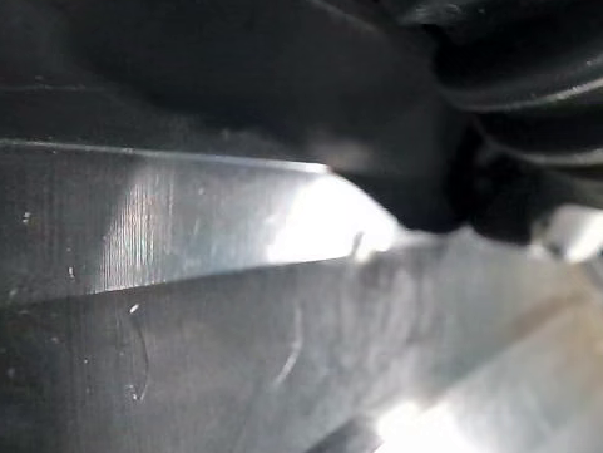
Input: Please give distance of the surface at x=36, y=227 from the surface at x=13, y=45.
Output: 27 mm
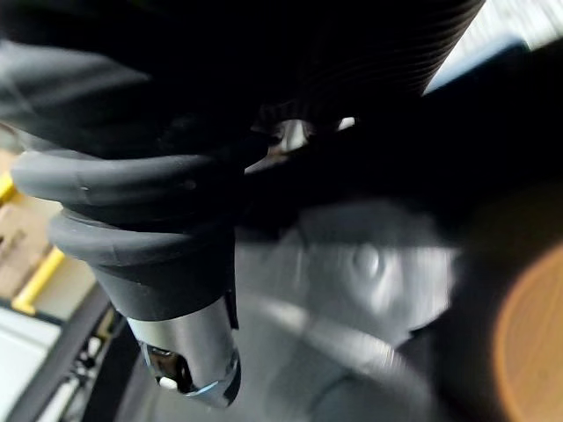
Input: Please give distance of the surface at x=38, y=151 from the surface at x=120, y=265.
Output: 28 mm
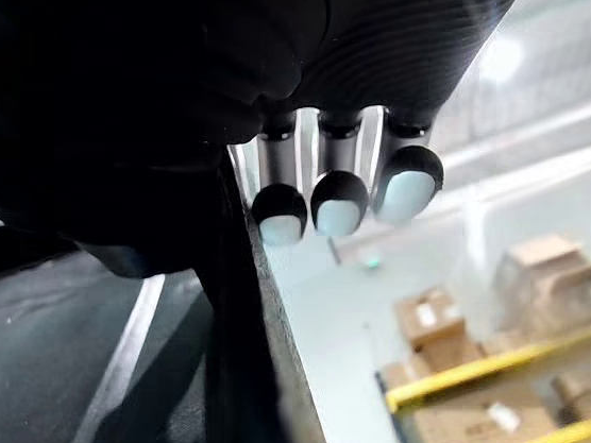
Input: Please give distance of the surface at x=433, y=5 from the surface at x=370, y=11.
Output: 14 mm
